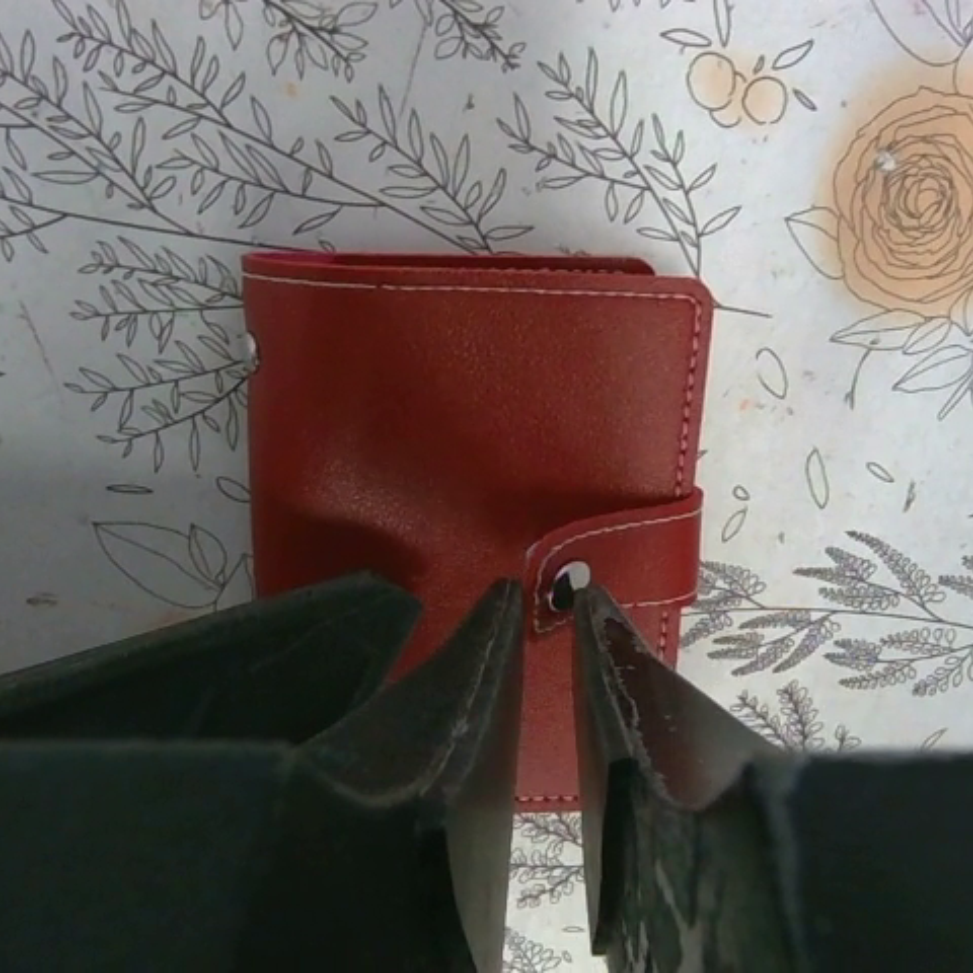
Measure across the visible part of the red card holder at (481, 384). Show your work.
Real size ≈ 7.9 cm
Edges: (253, 528), (697, 536)
Apparent size = √((697 − 253)² + (536 − 528)²) = 444 px
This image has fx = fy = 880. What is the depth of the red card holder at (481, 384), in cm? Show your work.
Depth = focal length × real size / apparent size = 880 × 7.9 / 444 = 15.7 cm
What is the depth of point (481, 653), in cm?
10.7
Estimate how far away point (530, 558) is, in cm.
15.4
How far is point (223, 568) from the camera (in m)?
0.17
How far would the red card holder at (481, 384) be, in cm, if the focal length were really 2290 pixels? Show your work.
Depth = focal length × real size / apparent size = 2290 × 7.9 / 444 = 40.7 cm
